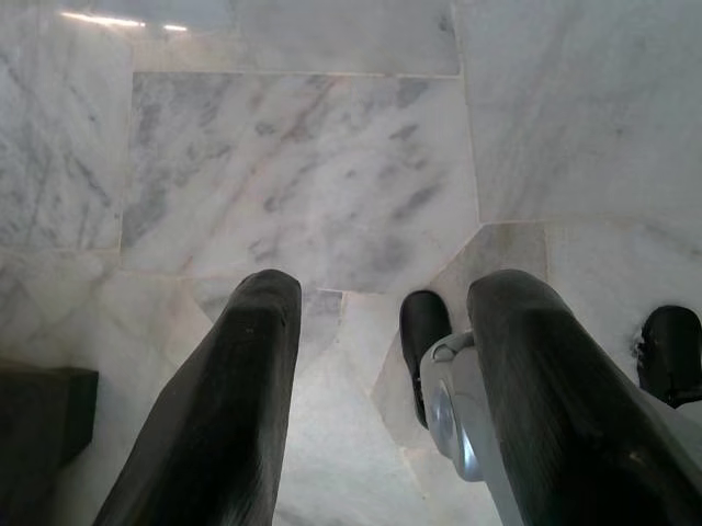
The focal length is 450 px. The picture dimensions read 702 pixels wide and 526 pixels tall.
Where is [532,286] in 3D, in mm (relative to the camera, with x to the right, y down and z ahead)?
(35, 5, 88)

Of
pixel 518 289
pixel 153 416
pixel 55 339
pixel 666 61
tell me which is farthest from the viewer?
pixel 55 339

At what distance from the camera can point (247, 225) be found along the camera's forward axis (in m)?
0.675

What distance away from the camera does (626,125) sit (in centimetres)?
60.7

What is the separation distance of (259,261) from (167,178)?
0.651ft

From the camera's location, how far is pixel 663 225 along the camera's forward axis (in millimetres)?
599

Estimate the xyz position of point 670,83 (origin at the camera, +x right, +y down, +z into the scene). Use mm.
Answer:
(424, -239, 600)

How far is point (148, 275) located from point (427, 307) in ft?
1.428

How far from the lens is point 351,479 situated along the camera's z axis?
0.652 m

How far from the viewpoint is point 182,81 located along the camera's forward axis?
0.687m

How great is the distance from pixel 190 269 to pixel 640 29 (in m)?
0.726

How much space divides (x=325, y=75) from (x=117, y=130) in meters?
0.343

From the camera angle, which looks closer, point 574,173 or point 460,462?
point 460,462

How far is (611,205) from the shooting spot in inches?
23.94

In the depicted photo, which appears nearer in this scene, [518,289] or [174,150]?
[518,289]

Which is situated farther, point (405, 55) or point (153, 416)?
point (405, 55)

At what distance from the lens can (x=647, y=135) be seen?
60.4cm

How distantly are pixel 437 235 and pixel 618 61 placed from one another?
1.115 ft

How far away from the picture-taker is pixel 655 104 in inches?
23.73

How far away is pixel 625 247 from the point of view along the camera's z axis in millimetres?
605

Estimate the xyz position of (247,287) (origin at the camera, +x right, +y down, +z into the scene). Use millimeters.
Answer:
(-22, 5, 89)

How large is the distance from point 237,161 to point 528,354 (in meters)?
0.661

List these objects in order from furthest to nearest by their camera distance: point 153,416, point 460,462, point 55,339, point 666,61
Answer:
1. point 55,339
2. point 666,61
3. point 460,462
4. point 153,416
